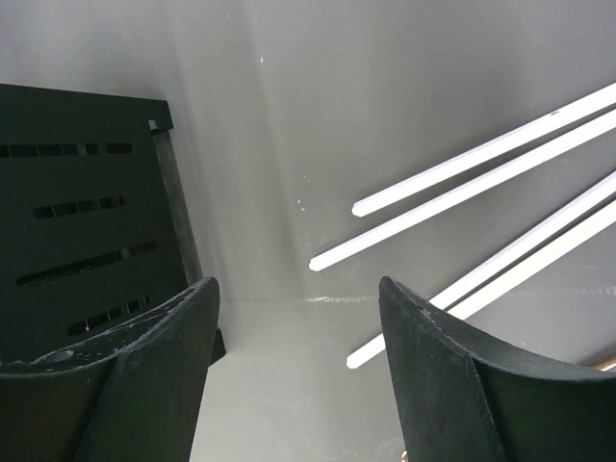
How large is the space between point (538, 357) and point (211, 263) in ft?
0.745

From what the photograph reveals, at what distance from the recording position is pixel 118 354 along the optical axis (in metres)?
0.074

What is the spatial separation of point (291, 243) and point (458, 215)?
0.099 m

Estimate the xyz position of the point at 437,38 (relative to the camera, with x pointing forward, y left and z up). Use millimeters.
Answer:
(168, -58, 88)

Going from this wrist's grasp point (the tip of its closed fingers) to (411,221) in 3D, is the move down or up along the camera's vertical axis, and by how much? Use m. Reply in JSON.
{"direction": "up", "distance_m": 0.026}

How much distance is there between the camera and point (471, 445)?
6.9cm

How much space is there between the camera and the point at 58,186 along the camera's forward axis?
19.5 cm

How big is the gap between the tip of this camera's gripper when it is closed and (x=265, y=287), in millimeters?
105

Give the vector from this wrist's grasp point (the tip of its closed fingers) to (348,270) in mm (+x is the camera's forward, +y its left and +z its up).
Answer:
(66, -27, -1)

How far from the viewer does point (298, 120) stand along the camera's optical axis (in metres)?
0.212

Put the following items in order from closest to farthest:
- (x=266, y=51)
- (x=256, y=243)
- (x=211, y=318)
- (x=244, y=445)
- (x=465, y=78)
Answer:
1. (x=211, y=318)
2. (x=465, y=78)
3. (x=266, y=51)
4. (x=256, y=243)
5. (x=244, y=445)

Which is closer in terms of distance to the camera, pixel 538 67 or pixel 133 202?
pixel 538 67

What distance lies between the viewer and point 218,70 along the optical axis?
23.3 centimetres

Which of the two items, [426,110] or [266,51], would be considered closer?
[426,110]

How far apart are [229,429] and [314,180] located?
0.712ft

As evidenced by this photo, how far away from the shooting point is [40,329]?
0.593 feet

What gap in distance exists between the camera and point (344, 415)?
0.786ft

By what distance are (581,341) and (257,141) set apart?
0.637 feet

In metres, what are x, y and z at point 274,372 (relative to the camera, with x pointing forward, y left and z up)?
(0.262, 0.023, -0.096)

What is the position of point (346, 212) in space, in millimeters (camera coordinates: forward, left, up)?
(208, -22, 12)

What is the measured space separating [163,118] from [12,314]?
5.80 inches

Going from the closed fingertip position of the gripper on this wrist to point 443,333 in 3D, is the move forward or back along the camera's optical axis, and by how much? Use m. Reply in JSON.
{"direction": "back", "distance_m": 0.060}

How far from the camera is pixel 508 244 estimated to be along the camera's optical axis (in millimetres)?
171

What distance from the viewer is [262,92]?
220 millimetres

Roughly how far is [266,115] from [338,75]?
0.165 ft

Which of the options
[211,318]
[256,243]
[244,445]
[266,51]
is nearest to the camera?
[211,318]
